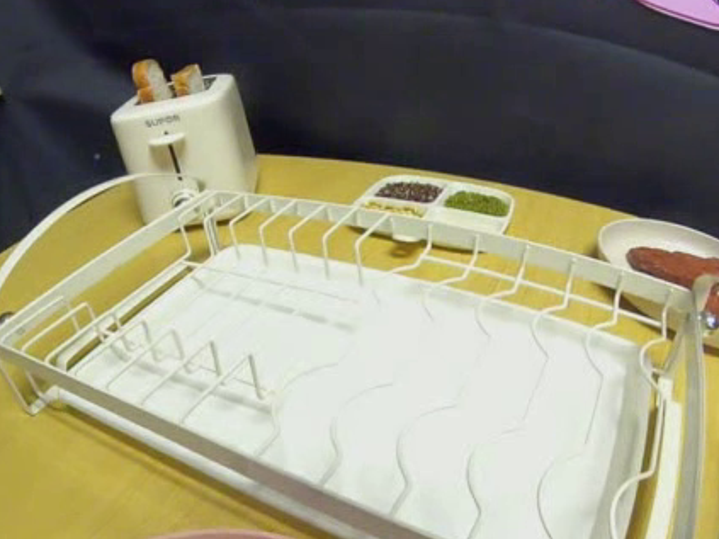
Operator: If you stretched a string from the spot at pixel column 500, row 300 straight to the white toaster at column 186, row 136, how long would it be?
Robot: about 33.7 centimetres
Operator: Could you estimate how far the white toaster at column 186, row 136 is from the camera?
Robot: about 52.4 centimetres
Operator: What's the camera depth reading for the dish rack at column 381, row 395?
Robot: about 33.6 centimetres
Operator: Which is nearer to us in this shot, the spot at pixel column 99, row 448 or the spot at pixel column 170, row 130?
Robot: the spot at pixel column 99, row 448
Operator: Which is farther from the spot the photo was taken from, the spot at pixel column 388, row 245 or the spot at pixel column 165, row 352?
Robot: the spot at pixel column 388, row 245
